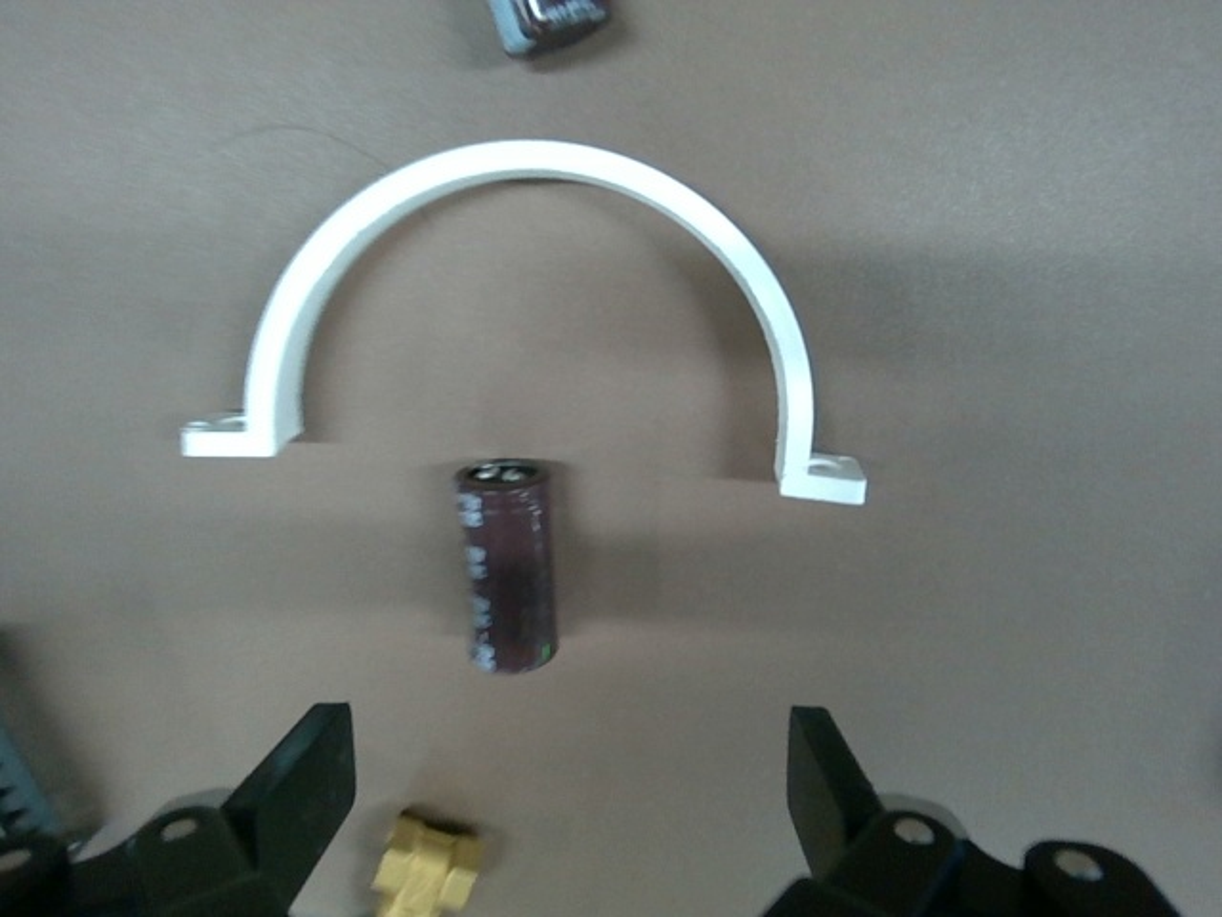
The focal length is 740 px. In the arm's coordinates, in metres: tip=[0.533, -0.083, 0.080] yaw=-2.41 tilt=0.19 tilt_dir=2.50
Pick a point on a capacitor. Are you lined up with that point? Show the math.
Capacitor: at (506, 568)
Where the gripper would land: (575, 579)
Error right in the image ≈ -0.019 m
Error up in the image ≈ 0.017 m
Image right, in the arm's axes = (cos(yaw), sin(yaw)) = (cos(-2.41), sin(-2.41)) = (-0.744, -0.668)
Image up, in the arm's axes = (-sin(yaw), cos(yaw)) = (0.668, -0.744)
Move = error right * image right + error up * image up = -0.019 * (-0.744, -0.668) + 0.017 * (0.668, -0.744) = (0.025, 0.000) m
Target = tip + move = (0.533, -0.083) + (0.025, 0.000) = (0.558, -0.083) m
Length of the move = sqrt(0.025^2 + 0.000^2) = 0.025 m
Lined up (within 0.02 m)? 0.025 >= 0.02, so no
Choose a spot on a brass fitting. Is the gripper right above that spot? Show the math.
Brass fitting: at (424, 864)
Where the gripper would land: (575, 579)
Error right in the image ≈ -0.058 m
Error up in the image ≈ -0.102 m
Image right, in the arm's axes = (cos(yaw), sin(yaw)) = (cos(-2.41), sin(-2.41)) = (-0.744, -0.668)
Image up, in the arm's axes = (-sin(yaw), cos(yaw)) = (0.668, -0.744)
Move = error right * image right + error up * image up = -0.058 * (-0.744, -0.668) + (-0.102) * (0.668, -0.744) = (-0.025, 0.115) m
Target = tip + move = (0.533, -0.083) + (-0.025, 0.115) = (0.508, 0.032) m
Length of the move = sqrt((-0.025)^2 + 0.115^2) = 0.118 m
Lined up (within 0.02 m)? 0.118 >= 0.02, so no
